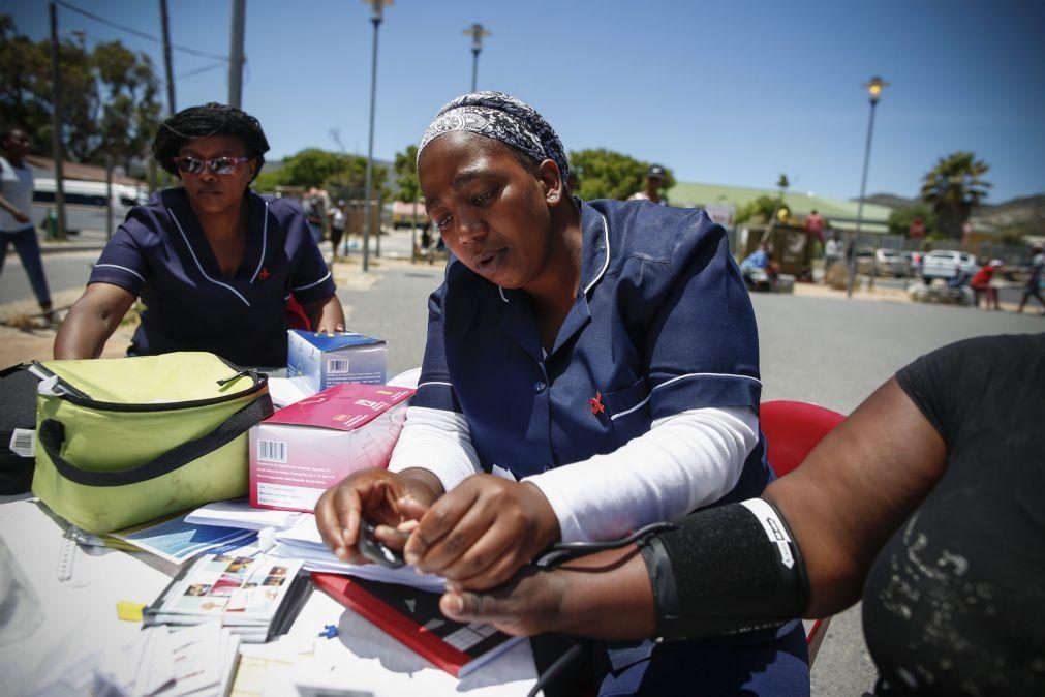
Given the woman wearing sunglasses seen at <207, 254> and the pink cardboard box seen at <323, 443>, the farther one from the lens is the woman wearing sunglasses.
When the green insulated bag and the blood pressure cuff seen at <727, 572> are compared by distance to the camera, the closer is the blood pressure cuff.
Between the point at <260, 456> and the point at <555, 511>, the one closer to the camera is the point at <555, 511>.
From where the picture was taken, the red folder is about thirty inches away.
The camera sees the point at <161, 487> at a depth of thirty-six inches.
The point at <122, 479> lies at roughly thirty-four inches from the camera.
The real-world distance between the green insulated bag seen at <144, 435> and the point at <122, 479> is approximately two inches.
